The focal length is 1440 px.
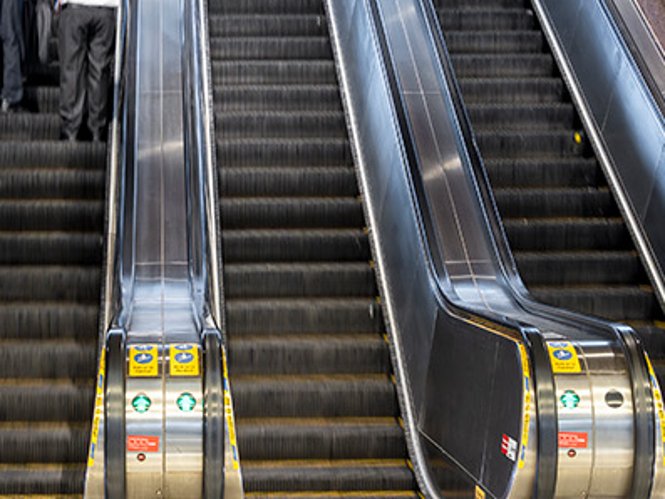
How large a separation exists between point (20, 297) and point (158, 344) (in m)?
2.60

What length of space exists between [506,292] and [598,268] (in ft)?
5.00

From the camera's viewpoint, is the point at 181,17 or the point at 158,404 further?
the point at 181,17

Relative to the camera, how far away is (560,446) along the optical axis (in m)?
4.78

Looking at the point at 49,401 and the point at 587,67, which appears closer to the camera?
the point at 49,401

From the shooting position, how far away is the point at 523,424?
4.88 meters

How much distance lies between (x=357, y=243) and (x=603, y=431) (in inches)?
124

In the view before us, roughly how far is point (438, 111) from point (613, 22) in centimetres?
131

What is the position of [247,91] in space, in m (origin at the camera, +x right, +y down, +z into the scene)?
(-0.54, -1.00, 9.03)

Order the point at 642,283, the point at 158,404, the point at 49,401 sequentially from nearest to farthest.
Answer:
the point at 158,404 → the point at 49,401 → the point at 642,283

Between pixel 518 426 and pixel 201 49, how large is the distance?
4.45m

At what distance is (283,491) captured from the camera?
20.1 feet

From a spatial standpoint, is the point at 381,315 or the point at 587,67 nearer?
the point at 381,315

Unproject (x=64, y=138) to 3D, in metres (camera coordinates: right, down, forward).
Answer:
(-1.62, -0.67, 8.53)

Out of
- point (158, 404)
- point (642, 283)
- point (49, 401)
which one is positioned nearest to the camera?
point (158, 404)

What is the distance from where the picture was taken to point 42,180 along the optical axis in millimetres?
8090

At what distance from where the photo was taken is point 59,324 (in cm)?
704

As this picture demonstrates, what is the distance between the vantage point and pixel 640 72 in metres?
8.01

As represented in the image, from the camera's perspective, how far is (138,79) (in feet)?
26.9

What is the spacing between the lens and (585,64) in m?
8.87

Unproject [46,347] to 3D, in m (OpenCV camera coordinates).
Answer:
(-1.37, 0.47, 6.76)

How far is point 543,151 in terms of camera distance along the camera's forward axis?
866cm

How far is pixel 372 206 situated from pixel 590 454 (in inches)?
130
